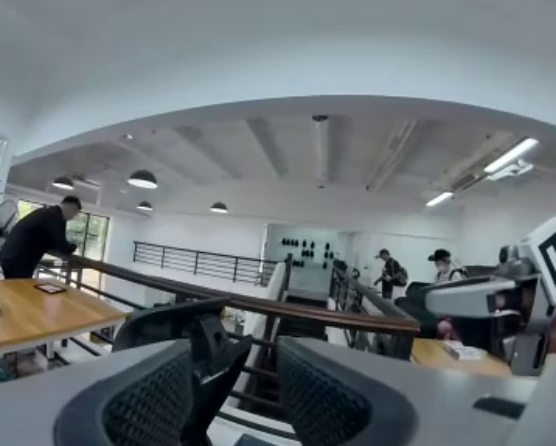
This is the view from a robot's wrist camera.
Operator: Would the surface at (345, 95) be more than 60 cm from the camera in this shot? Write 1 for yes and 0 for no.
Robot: 1
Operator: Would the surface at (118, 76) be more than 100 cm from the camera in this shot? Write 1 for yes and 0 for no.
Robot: 1
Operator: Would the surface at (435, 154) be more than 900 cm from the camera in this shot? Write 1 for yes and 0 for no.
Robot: 0
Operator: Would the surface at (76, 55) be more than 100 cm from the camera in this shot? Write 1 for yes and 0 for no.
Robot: 1
